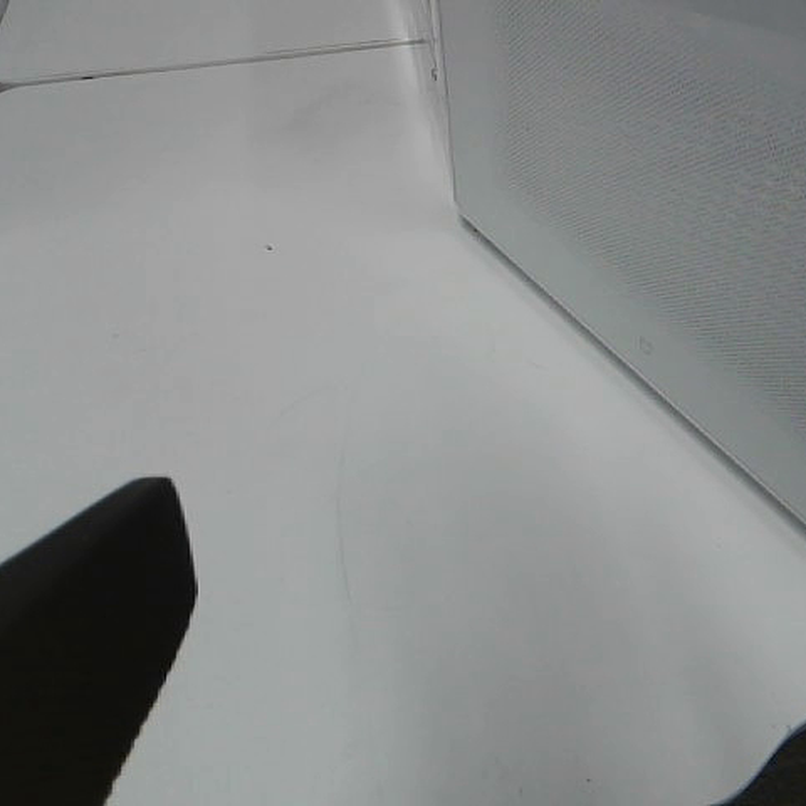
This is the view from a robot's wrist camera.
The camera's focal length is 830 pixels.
Q1. Give the two-axis move, ignoring depth, that centers the gripper on the white microwave at (788,200). Answer in mm.
A1. Correction is 100 mm to the right and 22 mm up.

Q2. How much does the wrist need to advance for the fingertips to be even with the white microwave at (788,200)? Answer in mm.
A2. Something like 199 mm.

